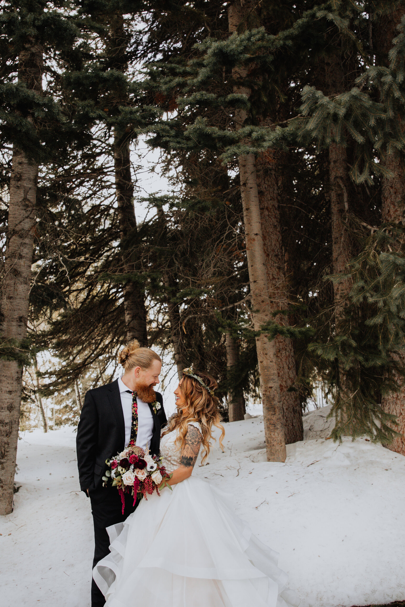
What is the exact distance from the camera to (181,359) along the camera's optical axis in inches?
391

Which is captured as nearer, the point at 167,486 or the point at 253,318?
the point at 167,486

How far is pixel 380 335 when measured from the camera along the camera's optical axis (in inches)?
219

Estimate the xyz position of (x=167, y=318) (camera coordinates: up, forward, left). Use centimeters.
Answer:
(-35, 1180, 85)

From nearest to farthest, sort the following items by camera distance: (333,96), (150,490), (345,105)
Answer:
1. (150,490)
2. (345,105)
3. (333,96)

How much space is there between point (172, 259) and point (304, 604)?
5754mm

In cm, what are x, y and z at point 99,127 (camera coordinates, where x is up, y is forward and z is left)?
(262, 717, 154)

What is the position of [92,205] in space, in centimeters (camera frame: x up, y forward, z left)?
(194, 953, 217)

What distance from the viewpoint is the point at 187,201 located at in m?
6.19

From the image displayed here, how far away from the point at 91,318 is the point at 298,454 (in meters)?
4.98

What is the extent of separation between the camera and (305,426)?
8988mm

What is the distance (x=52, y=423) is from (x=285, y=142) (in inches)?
1158

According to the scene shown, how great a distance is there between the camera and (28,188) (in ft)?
20.6

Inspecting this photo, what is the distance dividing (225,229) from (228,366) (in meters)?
4.31

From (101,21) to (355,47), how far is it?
3438mm

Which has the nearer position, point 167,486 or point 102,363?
point 167,486

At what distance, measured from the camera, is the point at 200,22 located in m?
7.13

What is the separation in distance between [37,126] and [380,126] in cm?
416

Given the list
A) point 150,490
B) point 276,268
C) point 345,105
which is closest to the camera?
point 150,490

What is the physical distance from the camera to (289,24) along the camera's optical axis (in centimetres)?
638

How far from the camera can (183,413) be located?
356 cm

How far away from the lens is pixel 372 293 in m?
5.57
